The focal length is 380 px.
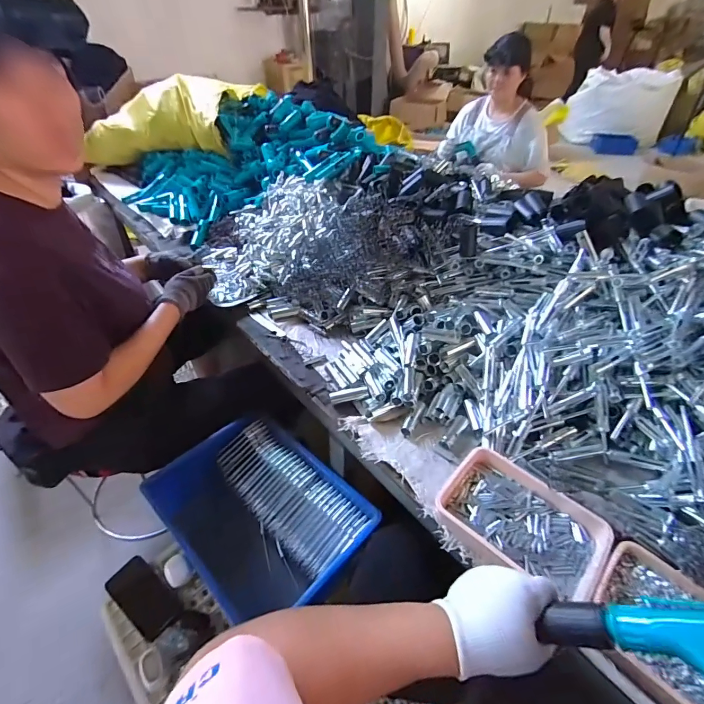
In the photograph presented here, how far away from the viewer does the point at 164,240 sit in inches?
47.55

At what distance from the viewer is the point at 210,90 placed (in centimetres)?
139.2

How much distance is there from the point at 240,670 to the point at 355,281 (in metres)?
0.721

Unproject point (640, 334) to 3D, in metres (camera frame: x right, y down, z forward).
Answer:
(0.473, -0.028, 0.621)

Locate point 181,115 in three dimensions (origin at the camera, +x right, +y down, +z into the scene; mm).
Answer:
(-584, -811, 1297)

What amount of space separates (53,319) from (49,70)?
13.99 inches

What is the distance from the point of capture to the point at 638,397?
0.593m

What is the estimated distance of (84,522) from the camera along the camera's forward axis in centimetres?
111.2

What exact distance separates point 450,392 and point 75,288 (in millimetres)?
665

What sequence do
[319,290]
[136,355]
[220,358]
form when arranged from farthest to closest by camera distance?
[220,358] > [319,290] > [136,355]

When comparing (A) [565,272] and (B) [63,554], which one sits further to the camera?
(B) [63,554]

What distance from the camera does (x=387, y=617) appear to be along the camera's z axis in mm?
363

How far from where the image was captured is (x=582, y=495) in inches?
22.05

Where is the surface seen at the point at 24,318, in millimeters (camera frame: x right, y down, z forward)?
(-497, -51, 575)

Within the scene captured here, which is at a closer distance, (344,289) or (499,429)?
(499,429)

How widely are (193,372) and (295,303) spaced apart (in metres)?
0.720

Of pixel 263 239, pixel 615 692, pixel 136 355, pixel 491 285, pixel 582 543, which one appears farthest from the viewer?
pixel 263 239

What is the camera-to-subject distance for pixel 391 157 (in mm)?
1138

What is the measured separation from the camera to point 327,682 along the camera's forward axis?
307 millimetres

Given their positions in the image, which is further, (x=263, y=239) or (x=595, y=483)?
(x=263, y=239)

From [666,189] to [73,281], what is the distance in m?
1.084

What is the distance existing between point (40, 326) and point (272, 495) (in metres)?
0.521

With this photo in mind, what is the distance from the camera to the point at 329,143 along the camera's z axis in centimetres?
120.6
